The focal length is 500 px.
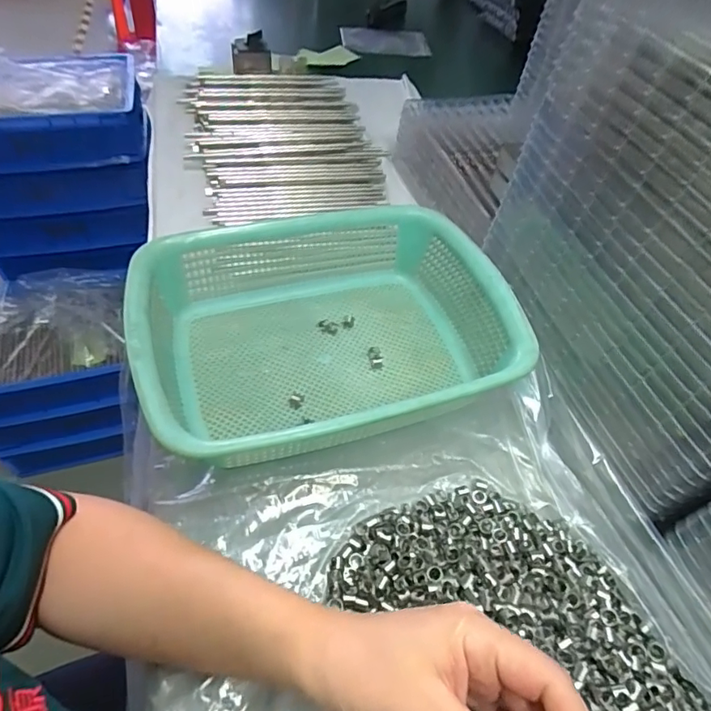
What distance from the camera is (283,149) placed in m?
0.674

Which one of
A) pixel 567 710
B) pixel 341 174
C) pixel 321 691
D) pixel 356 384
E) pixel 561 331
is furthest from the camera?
pixel 341 174

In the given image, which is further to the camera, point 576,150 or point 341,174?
point 341,174

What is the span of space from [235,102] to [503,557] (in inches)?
26.55

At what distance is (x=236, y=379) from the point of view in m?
0.437

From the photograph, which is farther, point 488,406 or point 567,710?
point 488,406

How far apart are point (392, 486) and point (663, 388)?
196mm

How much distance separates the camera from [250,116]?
0.702 meters

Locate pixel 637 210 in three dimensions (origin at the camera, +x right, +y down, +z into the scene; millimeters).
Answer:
(174, -89, 311)

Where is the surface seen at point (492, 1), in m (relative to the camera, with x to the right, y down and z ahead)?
(0.285, -0.735, 1.044)

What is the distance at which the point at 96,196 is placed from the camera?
109.8cm

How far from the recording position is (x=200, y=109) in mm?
712

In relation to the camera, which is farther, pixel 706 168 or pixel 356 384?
pixel 356 384

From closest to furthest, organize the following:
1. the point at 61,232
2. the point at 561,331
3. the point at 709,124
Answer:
the point at 709,124
the point at 561,331
the point at 61,232

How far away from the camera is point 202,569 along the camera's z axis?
27.5 cm

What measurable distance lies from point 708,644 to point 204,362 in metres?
0.409

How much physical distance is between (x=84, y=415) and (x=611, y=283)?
1058 millimetres

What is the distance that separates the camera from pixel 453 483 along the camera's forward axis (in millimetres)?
392

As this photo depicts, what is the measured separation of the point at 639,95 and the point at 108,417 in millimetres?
1096

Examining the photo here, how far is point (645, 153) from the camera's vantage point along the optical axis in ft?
0.982

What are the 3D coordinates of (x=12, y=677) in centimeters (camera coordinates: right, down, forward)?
(-14.1, 13.2, 20.7)

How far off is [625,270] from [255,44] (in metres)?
0.674

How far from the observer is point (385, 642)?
0.726 ft
